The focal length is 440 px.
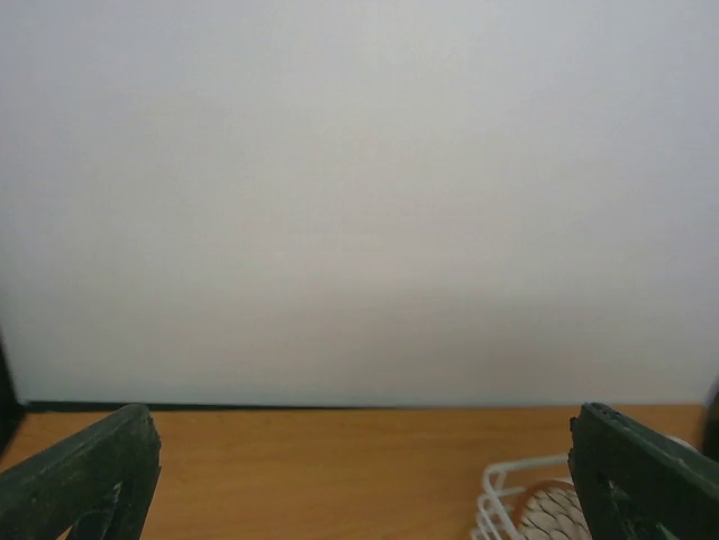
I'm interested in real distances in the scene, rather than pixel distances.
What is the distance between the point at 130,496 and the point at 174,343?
52.2 cm

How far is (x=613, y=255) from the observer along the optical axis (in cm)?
61.7

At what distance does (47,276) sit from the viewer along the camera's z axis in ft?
1.629

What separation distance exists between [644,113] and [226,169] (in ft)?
1.615

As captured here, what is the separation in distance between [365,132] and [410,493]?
43.6 centimetres

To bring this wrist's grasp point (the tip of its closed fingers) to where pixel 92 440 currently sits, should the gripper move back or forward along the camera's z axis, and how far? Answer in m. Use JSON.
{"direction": "back", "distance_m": 0.021}

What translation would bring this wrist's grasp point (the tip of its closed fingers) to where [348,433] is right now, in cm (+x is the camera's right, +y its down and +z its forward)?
(-1.1, 19.1, 51.6)

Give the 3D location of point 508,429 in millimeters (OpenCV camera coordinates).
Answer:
(236, 243, 676)

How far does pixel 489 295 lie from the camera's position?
614mm

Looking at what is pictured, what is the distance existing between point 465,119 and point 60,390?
61.4 cm

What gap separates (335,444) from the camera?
589 mm

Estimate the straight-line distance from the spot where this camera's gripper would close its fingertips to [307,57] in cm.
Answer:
41.8

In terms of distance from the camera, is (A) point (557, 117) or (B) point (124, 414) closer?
(B) point (124, 414)

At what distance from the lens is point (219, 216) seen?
1.625ft

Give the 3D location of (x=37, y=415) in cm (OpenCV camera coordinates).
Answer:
(-39.6, 18.0, 54.2)

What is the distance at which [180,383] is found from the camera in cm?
60.0

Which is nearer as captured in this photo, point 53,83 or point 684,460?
point 684,460

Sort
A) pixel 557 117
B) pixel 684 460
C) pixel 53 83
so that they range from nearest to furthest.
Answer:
pixel 684 460, pixel 53 83, pixel 557 117

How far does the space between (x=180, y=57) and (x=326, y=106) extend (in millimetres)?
146

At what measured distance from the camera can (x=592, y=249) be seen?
1.982 ft

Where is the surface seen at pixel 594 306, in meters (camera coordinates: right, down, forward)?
(0.360, 0.053, 0.657)

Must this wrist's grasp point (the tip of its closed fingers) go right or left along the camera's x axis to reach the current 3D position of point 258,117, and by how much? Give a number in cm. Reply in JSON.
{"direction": "left", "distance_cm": 10.1}

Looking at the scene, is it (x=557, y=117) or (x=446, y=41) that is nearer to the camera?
(x=446, y=41)

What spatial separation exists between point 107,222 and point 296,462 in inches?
14.28

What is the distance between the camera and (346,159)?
0.487m

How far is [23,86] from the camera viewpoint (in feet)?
1.324

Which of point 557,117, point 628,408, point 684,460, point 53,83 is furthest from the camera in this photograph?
point 628,408
